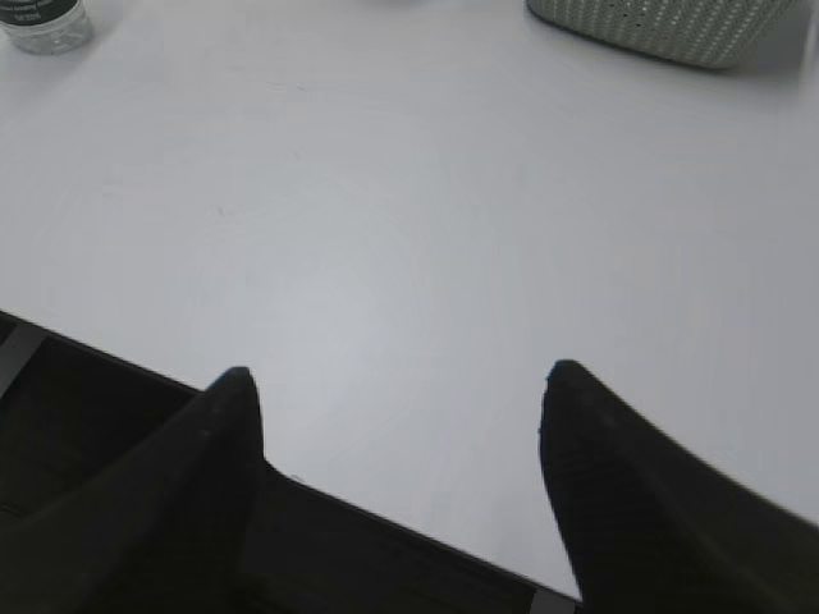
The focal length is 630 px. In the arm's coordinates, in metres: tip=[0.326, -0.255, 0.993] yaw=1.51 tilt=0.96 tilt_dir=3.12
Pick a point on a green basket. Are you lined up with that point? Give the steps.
Green basket: at (666, 23)
Going straight down, the gripper lands at: (423, 553)
Offset right in the picture ≈ 0.170 m
Offset up in the picture ≈ 0.316 m
Picture right, in the arm's axes = (cos(yaw), sin(yaw)) = (cos(1.51), sin(1.51)) = (0.061, 0.998)
Picture up, in the arm's axes = (-sin(yaw), cos(yaw)) = (-0.998, 0.061)
Move = offset right · picture right + offset up · picture up = 0.170 · (0.061, 0.998) + 0.316 · (-0.998, 0.061) = (-0.305, 0.189) m
Target = tip + move = (0.326, -0.255) + (-0.305, 0.189) = (0.021, -0.066) m
Length of the move = √((-0.305)² + 0.189²) = 0.359 m
Lined up (within 0.02 m)? 0.359 ≥ 0.02, so no
